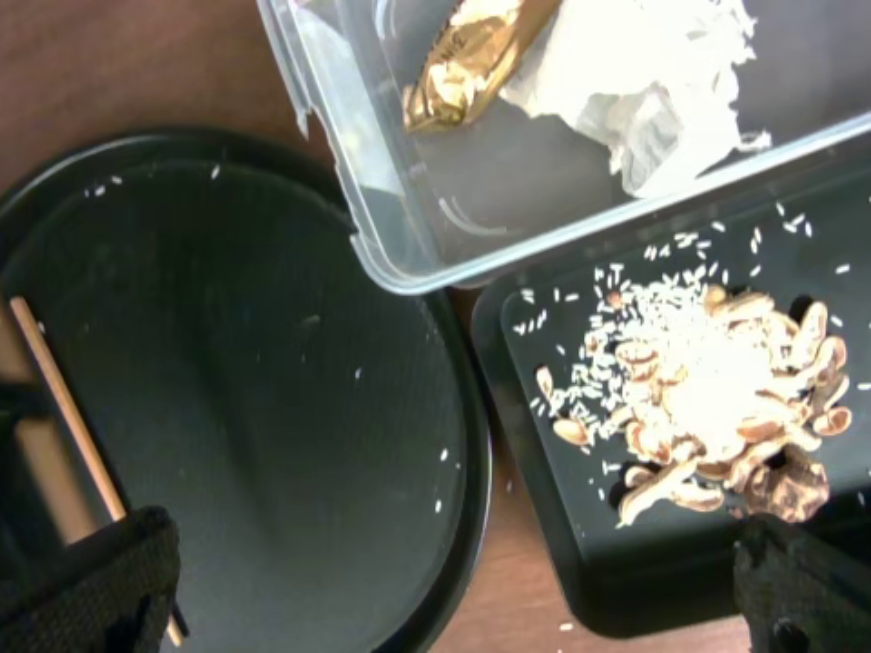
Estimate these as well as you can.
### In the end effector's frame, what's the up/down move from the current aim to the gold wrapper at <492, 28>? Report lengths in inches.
up: 3.3

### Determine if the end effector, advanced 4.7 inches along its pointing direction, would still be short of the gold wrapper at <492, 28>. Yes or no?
Yes.

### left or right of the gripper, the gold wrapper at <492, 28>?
right

